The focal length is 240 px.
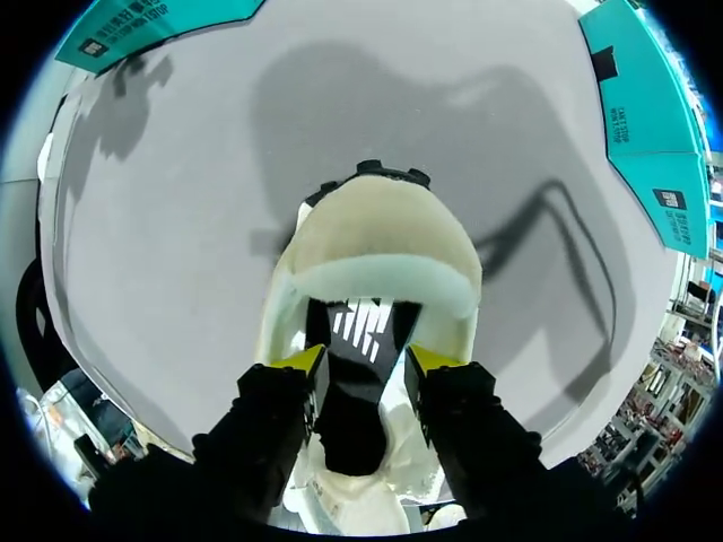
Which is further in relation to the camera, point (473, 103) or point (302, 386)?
point (473, 103)

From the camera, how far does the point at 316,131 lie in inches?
5.65

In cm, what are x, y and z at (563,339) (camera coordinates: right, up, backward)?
(21.6, -8.7, -18.7)

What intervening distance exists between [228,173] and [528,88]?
26.3 cm

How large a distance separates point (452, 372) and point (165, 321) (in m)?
0.243

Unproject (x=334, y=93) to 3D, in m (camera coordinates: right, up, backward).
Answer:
(-0.022, 0.117, -0.138)

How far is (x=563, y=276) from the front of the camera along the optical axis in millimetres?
171

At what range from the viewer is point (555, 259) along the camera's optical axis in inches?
6.60

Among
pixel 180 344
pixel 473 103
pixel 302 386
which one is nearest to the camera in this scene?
pixel 302 386

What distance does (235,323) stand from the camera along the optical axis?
0.549ft

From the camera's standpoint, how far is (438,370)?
0.271 ft

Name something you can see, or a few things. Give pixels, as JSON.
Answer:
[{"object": "dark insole", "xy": [359, 328]}]

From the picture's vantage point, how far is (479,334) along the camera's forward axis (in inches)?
6.98

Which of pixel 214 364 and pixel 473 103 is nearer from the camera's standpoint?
pixel 473 103

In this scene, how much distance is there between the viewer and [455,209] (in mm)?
157

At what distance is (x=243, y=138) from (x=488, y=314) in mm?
233

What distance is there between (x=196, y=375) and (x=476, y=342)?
271mm

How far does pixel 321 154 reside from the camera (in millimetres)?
147
